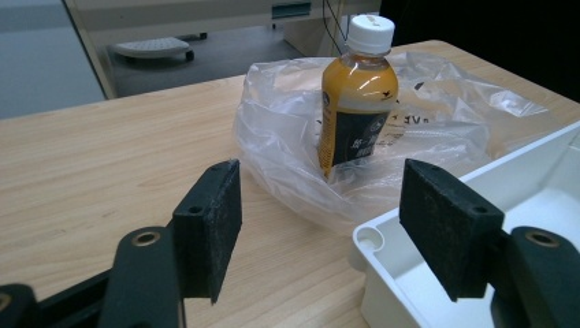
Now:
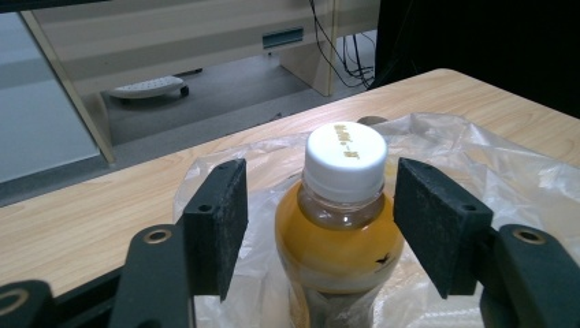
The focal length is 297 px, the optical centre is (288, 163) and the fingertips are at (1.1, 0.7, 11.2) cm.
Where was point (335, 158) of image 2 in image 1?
[367, 25]
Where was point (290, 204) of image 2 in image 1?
[334, 65]
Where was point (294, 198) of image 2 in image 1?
[337, 61]
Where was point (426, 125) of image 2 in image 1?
[417, 61]
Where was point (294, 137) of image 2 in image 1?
[321, 58]
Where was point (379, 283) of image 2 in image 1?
[385, 111]
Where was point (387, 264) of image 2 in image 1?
[389, 97]
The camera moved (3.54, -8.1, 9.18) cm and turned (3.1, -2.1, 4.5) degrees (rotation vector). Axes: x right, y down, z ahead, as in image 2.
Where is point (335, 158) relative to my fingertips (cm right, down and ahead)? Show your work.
Match in image 1: (367, 25)
Lens distortion: small
With the camera's turn undone = (367, 25) rotated by (-3.1, 2.1, -4.5) degrees = (366, 37)
Shift in y = 37 - 158 = -121 px
Pixels from centre = 37 - 163 = -126 px
Depth = (focal length × move down - pixels from centre × move ahead) / shift = (297 × (-8.1) - (-126) × 9.18) / (-121) = (-2405.7 - (-1156.68)) / (-121) = -1249.02 / (-121) = 10.3 cm
Right of the camera = (x - centre x) × depth / focal length = (335 - 288) × 10.3 / 297 = 1.6 cm
Down from the camera = (y - centre y) × depth / focal length = (158 - 163) × 10.3 / 297 = -0.2 cm
Offset = (right, down, depth) - fingertips = (1.6, -0.2, 10.3) - (1.1, 0.7, 11.2) = (0.5, -0.9, -0.9) cm
Between the fingers? maybe
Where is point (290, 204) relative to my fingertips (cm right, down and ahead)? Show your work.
Match in image 1: (334, 65)
Lens distortion: small
With the camera's turn undone = (334, 65) rotated by (-3.1, 2.1, -4.5) degrees = (337, 78)
Shift in y = 78 - 204 = -126 px
Pixels from centre = 78 - 163 = -85 px
Depth = (focal length × move down - pixels from centre × move ahead) / shift = (297 × (-8.1) - (-85) × 9.18) / (-126) = (-2405.7 - (-780.3)) / (-126) = -1625.4 / (-126) = 12.9 cm
Right of the camera = (x - centre x) × depth / focal length = (290 - 288) × 12.9 / 297 = 0.1 cm
Down from the camera = (y - centre y) × depth / focal length = (204 - 163) × 12.9 / 297 = 1.8 cm
Offset = (right, down, depth) - fingertips = (0.1, 1.8, 12.9) - (1.1, 0.7, 11.2) = (-1.0, 1.1, 1.7) cm
Between the fingers? maybe
